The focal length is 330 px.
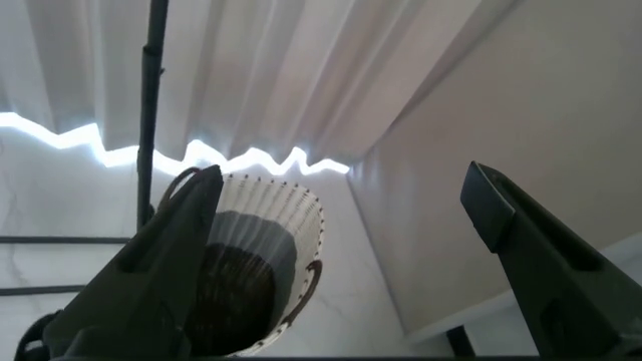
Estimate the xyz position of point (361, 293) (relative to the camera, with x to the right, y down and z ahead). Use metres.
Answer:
(0.166, 0.421, 1.211)

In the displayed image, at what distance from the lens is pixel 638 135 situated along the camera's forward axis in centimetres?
73.3

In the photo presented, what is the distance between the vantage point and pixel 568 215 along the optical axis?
820 mm

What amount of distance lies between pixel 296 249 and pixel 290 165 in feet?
2.006

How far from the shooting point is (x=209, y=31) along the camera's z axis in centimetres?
96.1

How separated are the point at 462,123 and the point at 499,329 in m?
0.676

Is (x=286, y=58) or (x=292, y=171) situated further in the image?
(x=292, y=171)

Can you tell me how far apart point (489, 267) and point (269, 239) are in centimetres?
65.5

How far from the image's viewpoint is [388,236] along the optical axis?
4.303 ft

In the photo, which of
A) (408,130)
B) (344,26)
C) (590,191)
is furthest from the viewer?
(408,130)

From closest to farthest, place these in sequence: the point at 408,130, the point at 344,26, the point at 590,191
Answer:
the point at 590,191 → the point at 344,26 → the point at 408,130

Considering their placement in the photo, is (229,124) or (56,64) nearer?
(56,64)

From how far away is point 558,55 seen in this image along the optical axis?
2.953 feet

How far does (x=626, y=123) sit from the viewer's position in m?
0.755

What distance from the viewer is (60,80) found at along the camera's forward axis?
974 mm

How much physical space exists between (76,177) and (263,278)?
0.670m

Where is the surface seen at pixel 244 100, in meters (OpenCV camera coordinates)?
(-0.263, -0.288, 1.179)

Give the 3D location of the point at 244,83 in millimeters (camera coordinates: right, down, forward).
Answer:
(-252, -335, 1129)

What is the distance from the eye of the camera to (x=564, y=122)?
2.828 ft

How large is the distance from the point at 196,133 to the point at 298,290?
0.850m

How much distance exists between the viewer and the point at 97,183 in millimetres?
1039

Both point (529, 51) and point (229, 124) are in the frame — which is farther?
point (229, 124)

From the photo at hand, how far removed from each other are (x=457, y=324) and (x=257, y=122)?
99.8 cm
